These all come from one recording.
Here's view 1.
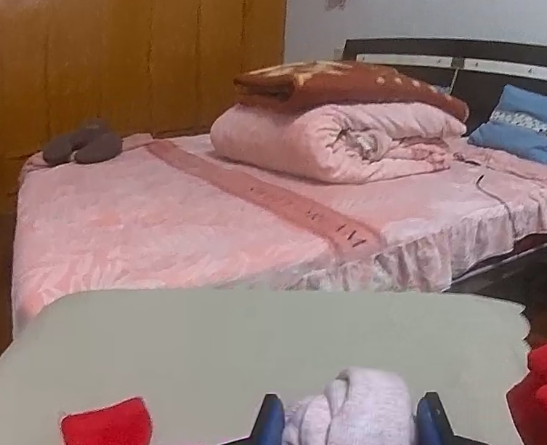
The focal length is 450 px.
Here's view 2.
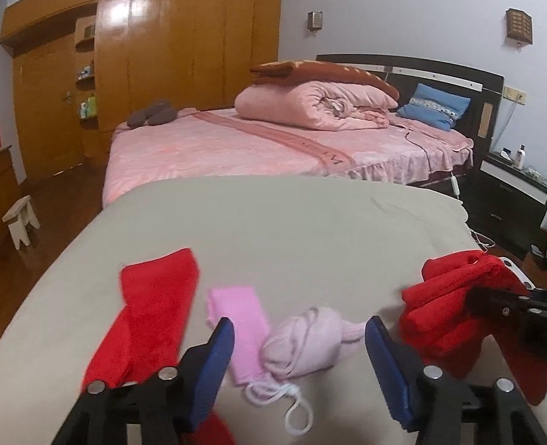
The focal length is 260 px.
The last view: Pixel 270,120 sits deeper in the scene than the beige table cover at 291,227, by 0.91 m.
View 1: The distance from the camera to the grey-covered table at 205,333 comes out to 0.45 m.
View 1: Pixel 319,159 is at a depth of 1.18 m.
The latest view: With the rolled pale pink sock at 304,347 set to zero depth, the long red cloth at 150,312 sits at 0.05 m.
